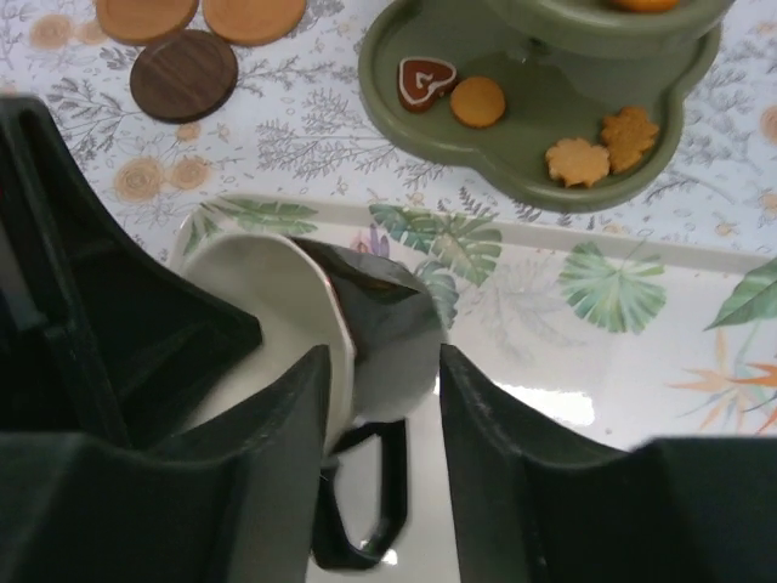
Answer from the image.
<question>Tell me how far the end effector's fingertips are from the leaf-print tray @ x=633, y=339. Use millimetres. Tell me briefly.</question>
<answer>approx 229 mm</answer>
